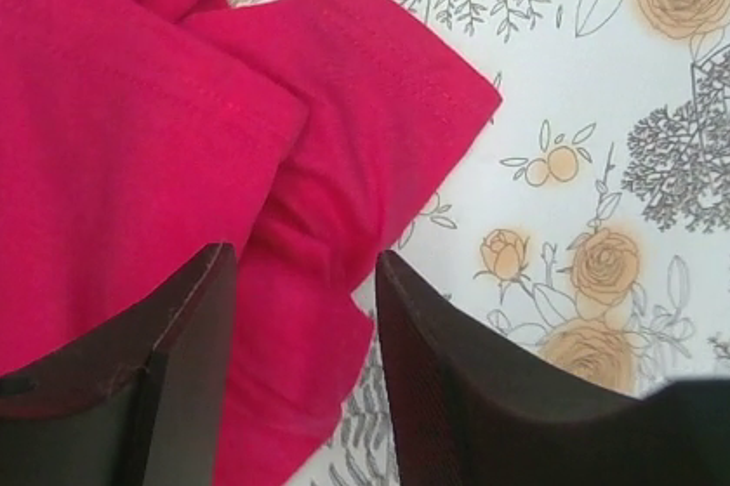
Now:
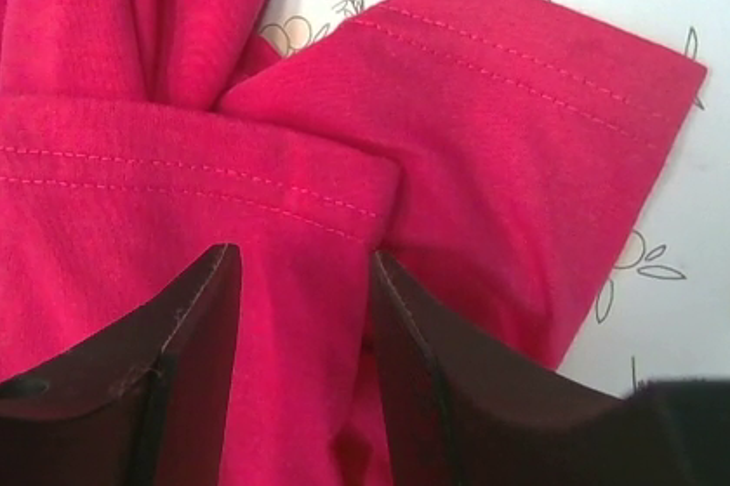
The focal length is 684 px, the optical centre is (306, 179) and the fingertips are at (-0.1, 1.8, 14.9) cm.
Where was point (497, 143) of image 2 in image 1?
[374, 111]
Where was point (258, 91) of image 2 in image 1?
[221, 22]
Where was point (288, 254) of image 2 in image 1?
[220, 153]
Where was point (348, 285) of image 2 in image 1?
[257, 185]
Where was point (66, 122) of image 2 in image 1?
out of view
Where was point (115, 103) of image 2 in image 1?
out of view
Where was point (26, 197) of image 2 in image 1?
[13, 51]
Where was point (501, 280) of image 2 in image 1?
[354, 207]
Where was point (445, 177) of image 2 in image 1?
[336, 125]
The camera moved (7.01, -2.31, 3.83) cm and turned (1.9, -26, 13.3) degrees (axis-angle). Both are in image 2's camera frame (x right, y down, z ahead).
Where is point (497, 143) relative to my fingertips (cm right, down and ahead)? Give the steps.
Same point in image 1: (374, 111)
Lens distortion: small
Corrected for the turn = (374, 111) rotated by (-1.9, 26, -13.3) degrees = (705, 69)
Parallax in x = 705 − 497 = 208 px
Pixels from centre = 705 − 306 = 399 px
Depth = (focal length × move right − pixels from centre × move ahead) ÷ parallax = (684 × 7.01 − 399 × 3.83) ÷ 208 = (4794.84 − 1528.17) ÷ 208 = 3266.67 ÷ 208 = 15.7 cm
Right of the camera = (x − centre x) × depth ÷ focal length = (497 − 306) × 15.7 ÷ 684 = 4.4 cm
Down from the camera = (y − centre y) × depth ÷ focal length = (143 − 179) × 15.7 ÷ 684 = -0.8 cm
From the fingertips = (right, down, depth) − fingertips = (4.4, -0.8, 15.7) − (-0.1, 1.8, 14.9) = (4.5, -2.6, 0.8) cm
If I closed now, would that point be between the fingertips? no
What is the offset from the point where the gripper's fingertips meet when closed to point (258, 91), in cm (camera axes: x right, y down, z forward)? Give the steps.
Same point in image 1: (221, 22)
Lens distortion: small
Corrected for the turn = (221, 22) rotated by (-1.9, 26, -13.3) degrees = (503, 28)
Parallax in x = 503 − 258 = 245 px
Pixels from centre = 503 − 306 = 197 px
Depth = (focal length × move right − pixels from centre × move ahead) ÷ parallax = (684 × 7.01 − 197 × 3.83) ÷ 245 = (4794.84 − 754.51) ÷ 245 = 4040.33 ÷ 245 = 16.5 cm
Right of the camera = (x − centre x) × depth ÷ focal length = (258 − 306) × 16.5 ÷ 684 = -1.2 cm
Down from the camera = (y − centre y) × depth ÷ focal length = (91 − 179) × 16.5 ÷ 684 = -2.1 cm
From the fingertips = (right, down, depth) − fingertips = (-1.2, -2.1, 16.5) − (-0.1, 1.8, 14.9) = (-1.1, -3.9, 1.6) cm
If I closed now, would that point be between the fingertips? no
